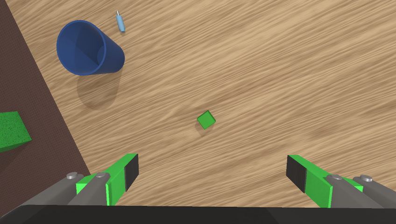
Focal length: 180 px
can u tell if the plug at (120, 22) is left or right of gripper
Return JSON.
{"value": "left"}
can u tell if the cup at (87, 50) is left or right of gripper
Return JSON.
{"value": "left"}
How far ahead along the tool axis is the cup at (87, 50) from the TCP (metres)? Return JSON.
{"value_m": 0.230}
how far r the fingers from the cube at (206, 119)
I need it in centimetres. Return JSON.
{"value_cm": 20.4}
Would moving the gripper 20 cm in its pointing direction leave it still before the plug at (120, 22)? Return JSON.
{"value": true}
